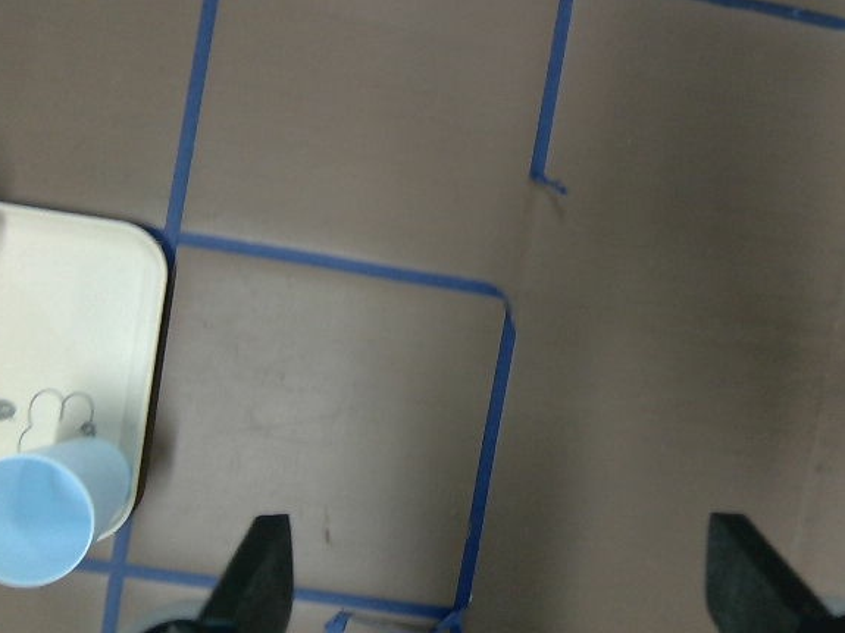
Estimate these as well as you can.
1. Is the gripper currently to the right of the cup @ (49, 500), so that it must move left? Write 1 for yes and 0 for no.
1
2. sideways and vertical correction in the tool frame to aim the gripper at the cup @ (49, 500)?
left by 28.0 centimetres, then down by 11.7 centimetres
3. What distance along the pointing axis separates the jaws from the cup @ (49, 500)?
27.2 centimetres
